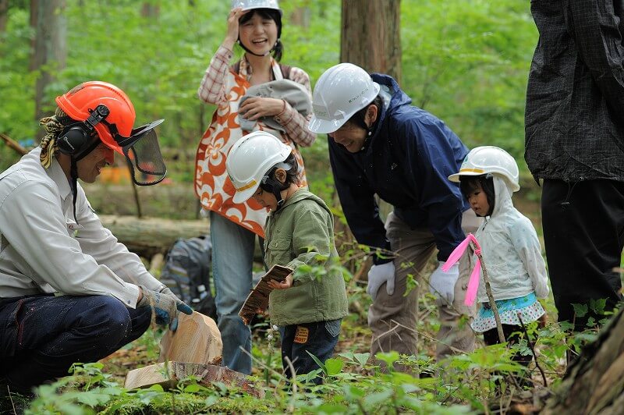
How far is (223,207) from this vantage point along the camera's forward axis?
4.16m

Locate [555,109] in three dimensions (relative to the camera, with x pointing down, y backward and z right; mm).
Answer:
(-477, -3248, 1188)

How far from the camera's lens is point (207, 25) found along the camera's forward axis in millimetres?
16562

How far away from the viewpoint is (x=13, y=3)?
16.3 metres

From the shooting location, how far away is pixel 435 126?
3959 mm

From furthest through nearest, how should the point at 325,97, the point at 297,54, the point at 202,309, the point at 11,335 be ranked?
1. the point at 297,54
2. the point at 202,309
3. the point at 325,97
4. the point at 11,335

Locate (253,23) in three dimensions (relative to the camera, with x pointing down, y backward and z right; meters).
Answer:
(-1.21, -4.39, -0.38)

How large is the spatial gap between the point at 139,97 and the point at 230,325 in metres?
8.15

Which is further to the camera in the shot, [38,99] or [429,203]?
[38,99]

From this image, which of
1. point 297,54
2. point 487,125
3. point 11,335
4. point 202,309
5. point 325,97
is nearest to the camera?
point 11,335

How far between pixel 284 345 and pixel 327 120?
4.34 feet

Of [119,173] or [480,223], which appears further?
[119,173]

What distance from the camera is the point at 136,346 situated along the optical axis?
18.8 ft

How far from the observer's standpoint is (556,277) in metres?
3.26

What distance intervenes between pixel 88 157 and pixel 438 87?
6.29 metres

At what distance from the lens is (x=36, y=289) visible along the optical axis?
350cm

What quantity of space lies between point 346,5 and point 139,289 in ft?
10.8

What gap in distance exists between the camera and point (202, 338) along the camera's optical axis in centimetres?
367

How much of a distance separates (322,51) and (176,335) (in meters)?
5.60

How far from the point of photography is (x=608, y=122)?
315 cm

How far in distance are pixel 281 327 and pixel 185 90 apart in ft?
21.3

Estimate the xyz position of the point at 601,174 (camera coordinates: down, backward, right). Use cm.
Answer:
(-15, -309, 135)

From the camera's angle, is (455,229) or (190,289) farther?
(190,289)
